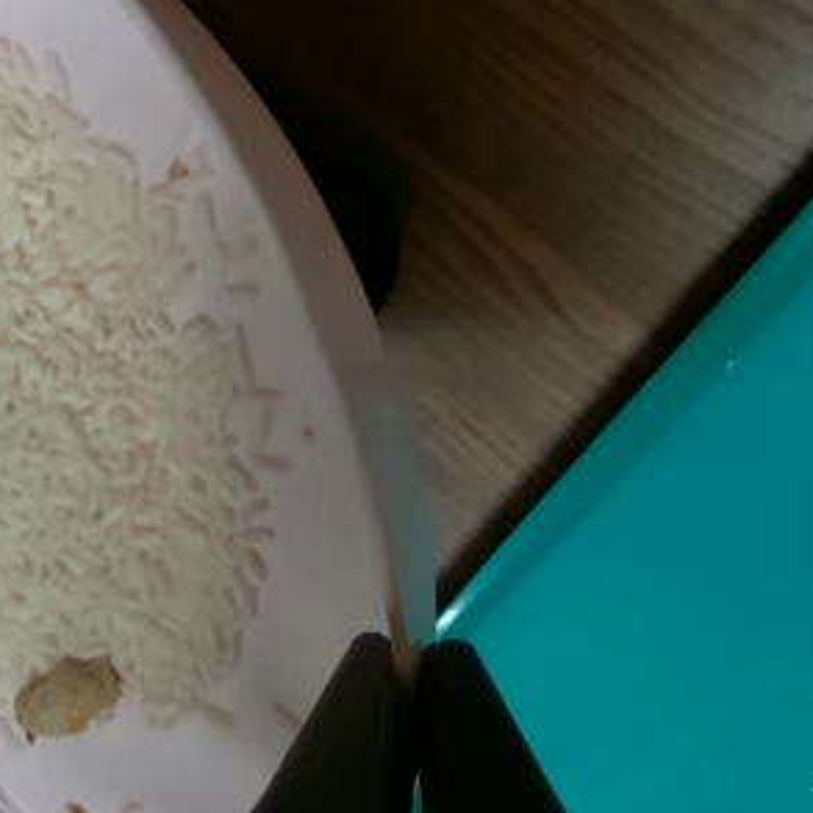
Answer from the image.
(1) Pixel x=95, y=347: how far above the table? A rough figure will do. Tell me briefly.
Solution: Pixel x=95, y=347 is 133 millimeters above the table.
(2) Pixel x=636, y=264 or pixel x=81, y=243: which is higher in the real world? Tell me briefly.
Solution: Of pixel x=636, y=264 and pixel x=81, y=243, pixel x=81, y=243 is higher.
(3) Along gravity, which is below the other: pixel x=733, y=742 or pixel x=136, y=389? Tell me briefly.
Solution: The one that's lower is pixel x=733, y=742.
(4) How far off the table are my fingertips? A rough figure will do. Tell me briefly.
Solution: To bring its tips level with the table, the hand must descend 158 millimeters.
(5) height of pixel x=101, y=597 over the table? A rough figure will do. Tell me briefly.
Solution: Relative to the table, the height of pixel x=101, y=597 is 137 millimeters.
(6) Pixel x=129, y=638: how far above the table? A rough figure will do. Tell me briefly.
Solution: Measured up from the table, pixel x=129, y=638 is at 138 millimeters.
